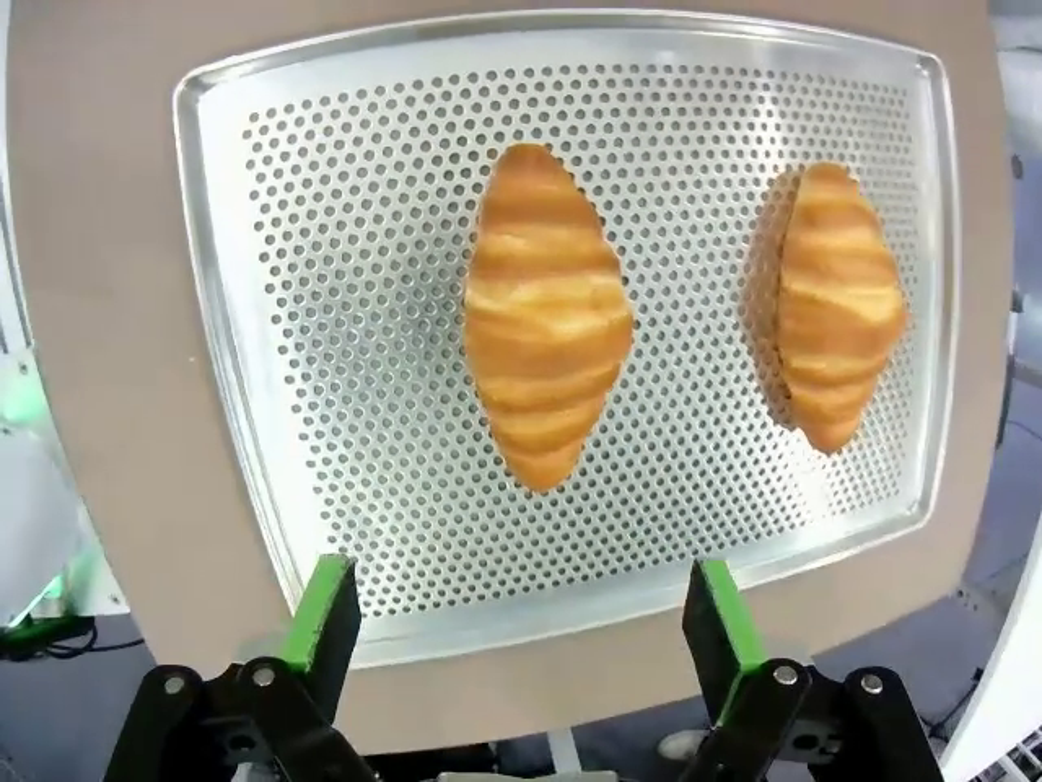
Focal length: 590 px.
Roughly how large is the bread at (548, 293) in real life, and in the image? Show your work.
True span ≈ 14.4 cm
Edges: (548, 150), (548, 489)
Apparent span = 489 - 150 = 339 px
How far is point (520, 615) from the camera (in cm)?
30.8
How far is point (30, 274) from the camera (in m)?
0.217
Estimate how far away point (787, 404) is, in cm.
29.9
